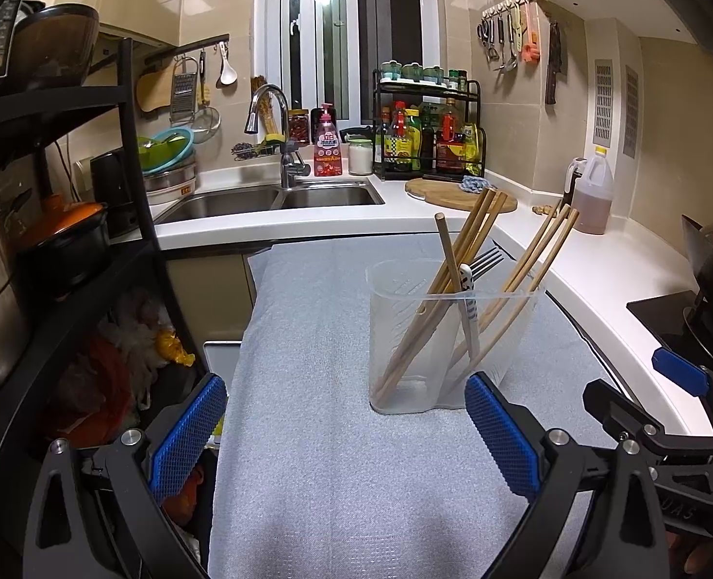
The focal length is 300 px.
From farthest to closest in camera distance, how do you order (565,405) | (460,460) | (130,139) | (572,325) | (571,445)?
(130,139)
(572,325)
(565,405)
(460,460)
(571,445)

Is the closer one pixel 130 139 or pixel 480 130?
pixel 130 139

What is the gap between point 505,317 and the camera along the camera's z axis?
0.23m

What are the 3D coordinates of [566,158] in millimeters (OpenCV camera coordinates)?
(656, -404, 690)

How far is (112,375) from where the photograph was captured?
44.8 centimetres

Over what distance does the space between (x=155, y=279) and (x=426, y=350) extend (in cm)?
68.5

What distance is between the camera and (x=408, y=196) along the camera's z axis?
0.81m

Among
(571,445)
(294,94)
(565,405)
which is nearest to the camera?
(571,445)

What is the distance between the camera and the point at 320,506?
0.672 ft

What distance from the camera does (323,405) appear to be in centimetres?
30.3

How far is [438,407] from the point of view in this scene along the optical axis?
0.30 metres

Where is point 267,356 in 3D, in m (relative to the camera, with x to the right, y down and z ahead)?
(-0.113, 0.086, 0.363)

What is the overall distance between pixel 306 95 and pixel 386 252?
35.09 inches

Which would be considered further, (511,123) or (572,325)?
(511,123)

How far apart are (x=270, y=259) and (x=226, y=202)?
573 millimetres

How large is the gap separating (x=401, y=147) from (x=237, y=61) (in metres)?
0.73

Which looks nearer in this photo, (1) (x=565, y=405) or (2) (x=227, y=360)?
(1) (x=565, y=405)

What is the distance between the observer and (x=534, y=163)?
71.5 cm

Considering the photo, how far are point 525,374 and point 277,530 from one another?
1.066 feet

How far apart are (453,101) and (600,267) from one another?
84.1cm

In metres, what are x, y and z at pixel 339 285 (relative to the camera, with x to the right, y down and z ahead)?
(-0.029, -0.007, 0.507)

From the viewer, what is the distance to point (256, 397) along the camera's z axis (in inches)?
12.08

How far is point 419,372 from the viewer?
10.41 inches
